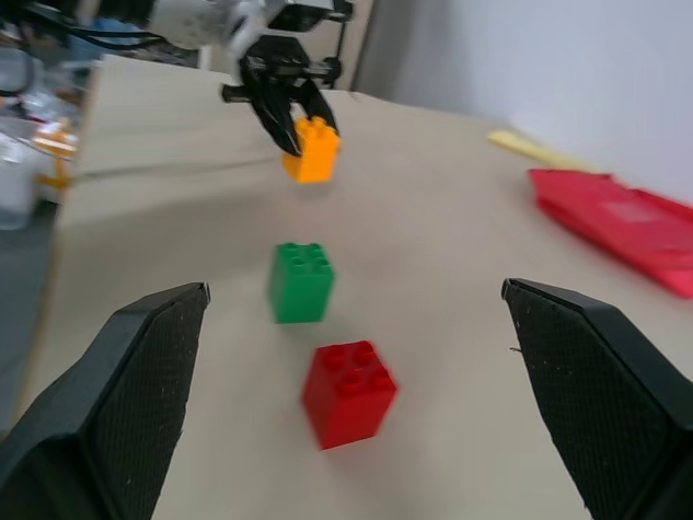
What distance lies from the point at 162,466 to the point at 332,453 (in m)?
0.139

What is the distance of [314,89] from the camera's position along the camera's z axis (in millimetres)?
369

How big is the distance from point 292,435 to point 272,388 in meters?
0.028

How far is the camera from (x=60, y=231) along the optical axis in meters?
0.275

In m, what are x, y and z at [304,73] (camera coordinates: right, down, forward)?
(-0.035, -0.156, 0.358)

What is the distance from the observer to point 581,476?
0.242 ft

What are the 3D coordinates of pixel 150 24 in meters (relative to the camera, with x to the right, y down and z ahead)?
(-0.146, -0.175, 0.314)

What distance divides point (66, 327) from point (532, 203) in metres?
0.528

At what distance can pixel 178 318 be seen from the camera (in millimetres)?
83

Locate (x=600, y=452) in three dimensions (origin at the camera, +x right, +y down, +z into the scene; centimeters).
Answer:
(4.1, 3.1, 6.9)

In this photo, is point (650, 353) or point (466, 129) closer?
point (650, 353)

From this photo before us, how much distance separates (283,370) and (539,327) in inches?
6.63

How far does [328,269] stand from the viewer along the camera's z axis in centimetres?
25.4

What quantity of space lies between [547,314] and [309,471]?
0.144m

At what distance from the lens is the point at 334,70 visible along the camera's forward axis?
389mm

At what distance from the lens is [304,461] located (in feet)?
0.632

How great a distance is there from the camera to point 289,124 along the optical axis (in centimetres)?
34.5

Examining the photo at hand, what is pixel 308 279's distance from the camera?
0.251 metres

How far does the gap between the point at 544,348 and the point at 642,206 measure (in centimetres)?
60.0

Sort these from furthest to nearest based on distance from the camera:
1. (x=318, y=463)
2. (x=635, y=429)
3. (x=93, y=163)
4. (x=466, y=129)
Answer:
(x=466, y=129)
(x=93, y=163)
(x=318, y=463)
(x=635, y=429)

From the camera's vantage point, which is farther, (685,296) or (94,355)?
(685,296)

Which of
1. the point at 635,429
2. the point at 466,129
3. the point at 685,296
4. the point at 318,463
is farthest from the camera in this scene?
the point at 466,129

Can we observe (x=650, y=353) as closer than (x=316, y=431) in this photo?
Yes
